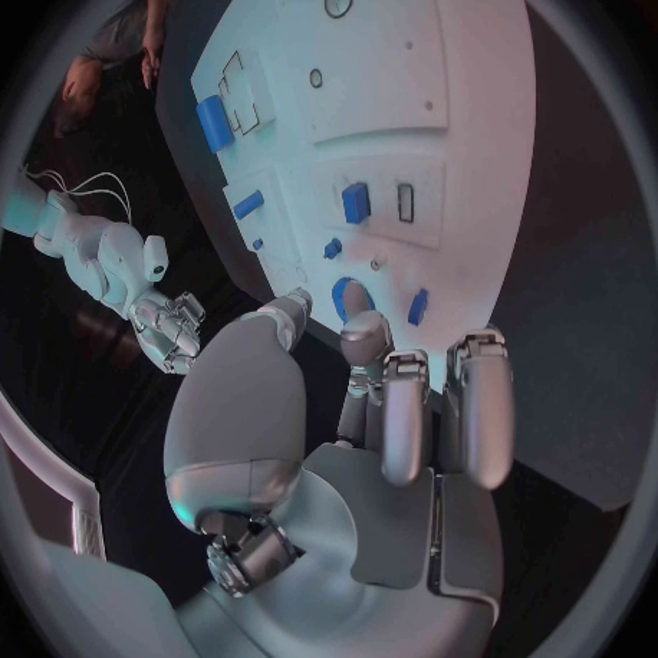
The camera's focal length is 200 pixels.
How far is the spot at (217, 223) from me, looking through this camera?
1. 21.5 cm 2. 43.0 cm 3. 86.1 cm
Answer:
2.
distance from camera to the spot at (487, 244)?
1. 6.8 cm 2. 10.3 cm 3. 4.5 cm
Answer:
2.
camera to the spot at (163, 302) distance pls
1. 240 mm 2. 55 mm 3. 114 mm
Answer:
1.
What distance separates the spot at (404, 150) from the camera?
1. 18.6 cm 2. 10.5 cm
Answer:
2.
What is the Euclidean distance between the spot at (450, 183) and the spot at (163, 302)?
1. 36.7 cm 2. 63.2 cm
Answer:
1.
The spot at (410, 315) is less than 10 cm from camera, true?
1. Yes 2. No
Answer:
2.
